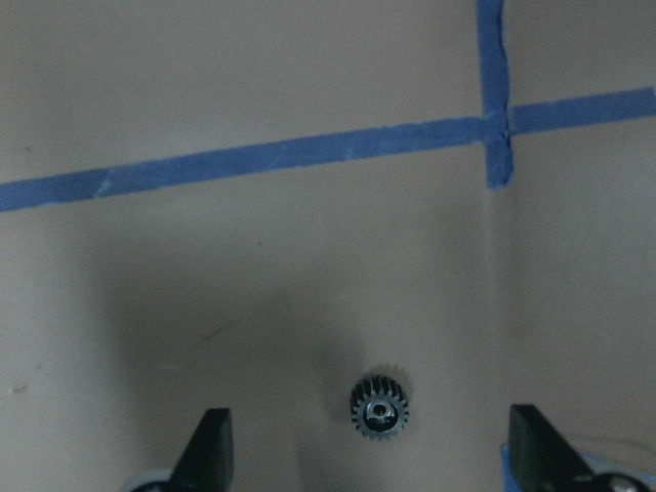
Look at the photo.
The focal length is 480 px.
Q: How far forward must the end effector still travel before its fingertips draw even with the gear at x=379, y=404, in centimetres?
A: It's 2.1 centimetres.
